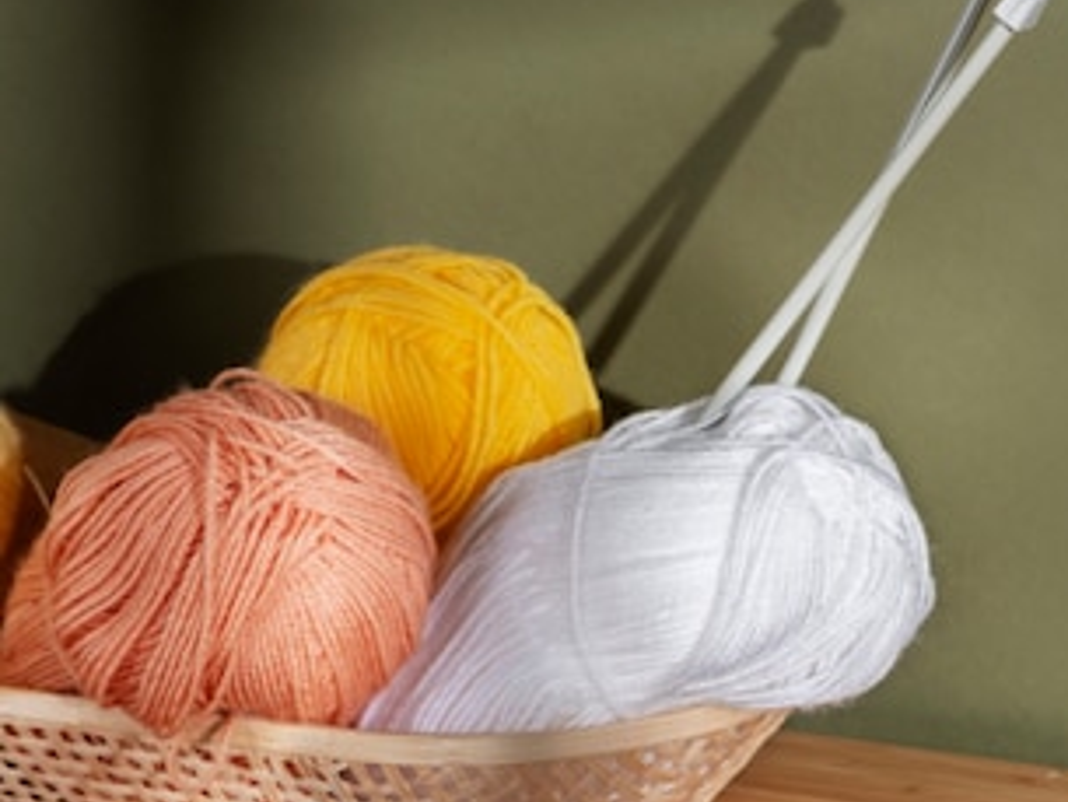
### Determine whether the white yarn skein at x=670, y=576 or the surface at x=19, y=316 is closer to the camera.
white yarn skein at x=670, y=576

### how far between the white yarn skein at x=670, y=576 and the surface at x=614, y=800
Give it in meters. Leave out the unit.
0.06

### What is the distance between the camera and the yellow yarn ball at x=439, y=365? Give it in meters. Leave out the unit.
1.50

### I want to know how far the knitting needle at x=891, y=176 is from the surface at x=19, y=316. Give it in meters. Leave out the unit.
0.35

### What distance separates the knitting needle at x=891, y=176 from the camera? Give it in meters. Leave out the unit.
1.45

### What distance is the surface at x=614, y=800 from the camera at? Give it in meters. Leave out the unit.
1.45

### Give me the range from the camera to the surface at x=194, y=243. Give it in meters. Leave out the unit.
1.64

